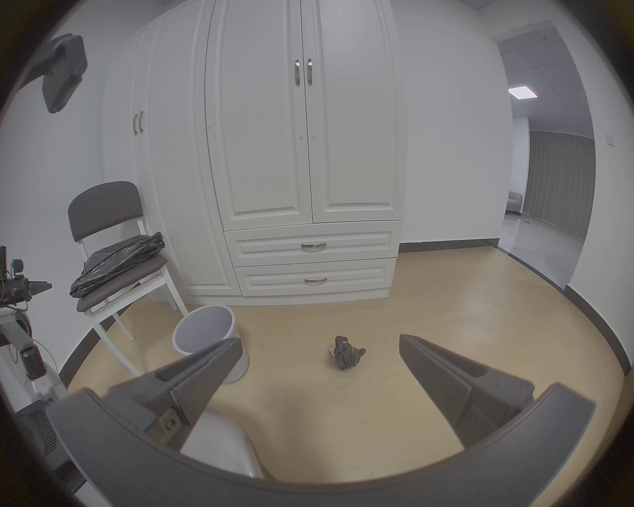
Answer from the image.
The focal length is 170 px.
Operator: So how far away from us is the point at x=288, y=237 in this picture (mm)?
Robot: 729
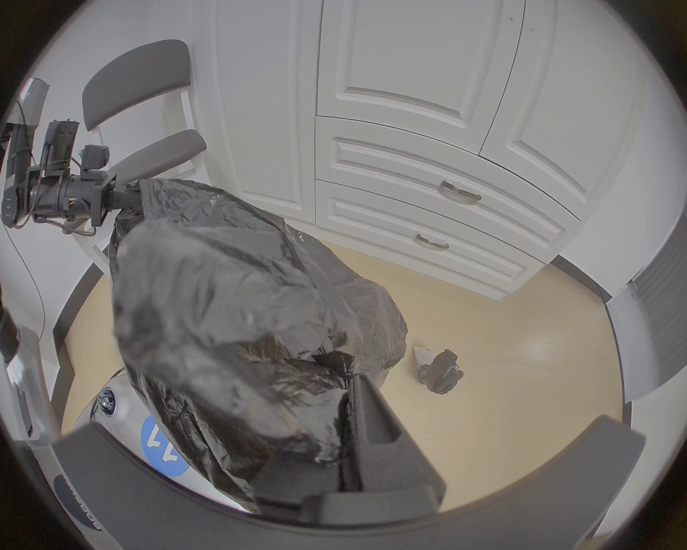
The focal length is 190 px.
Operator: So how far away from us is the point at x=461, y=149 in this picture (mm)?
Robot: 325
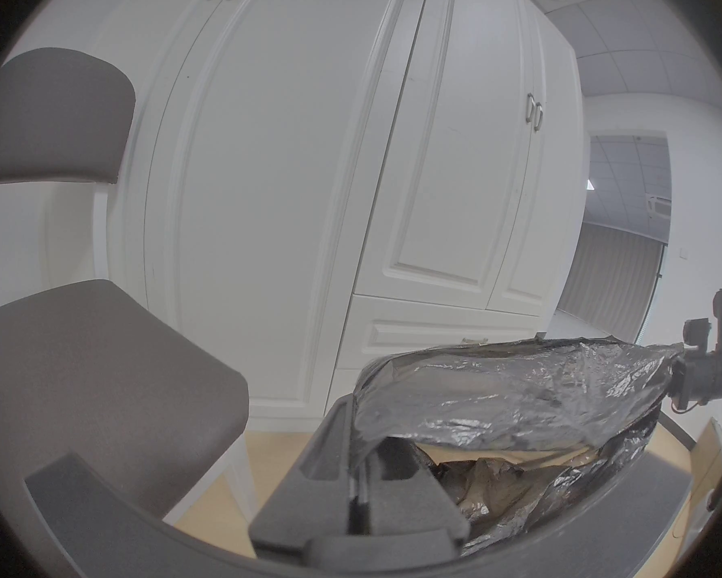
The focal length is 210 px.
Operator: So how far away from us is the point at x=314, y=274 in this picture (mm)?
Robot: 372
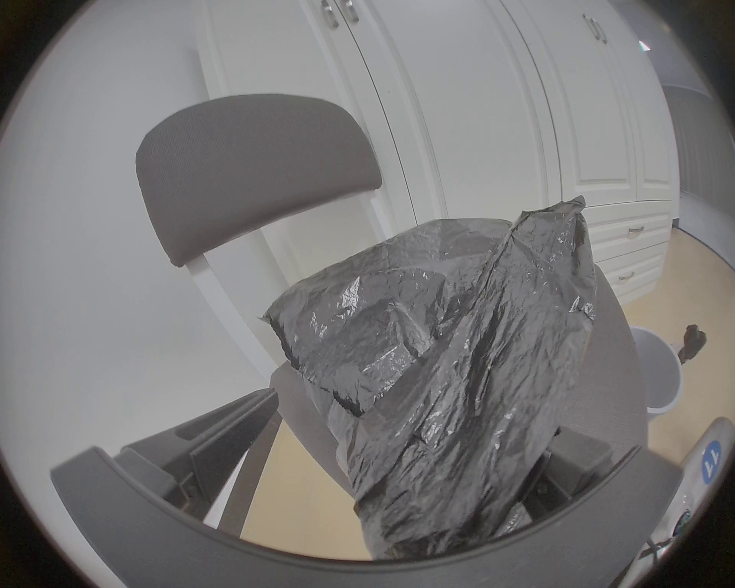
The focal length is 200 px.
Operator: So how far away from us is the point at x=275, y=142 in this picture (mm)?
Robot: 205
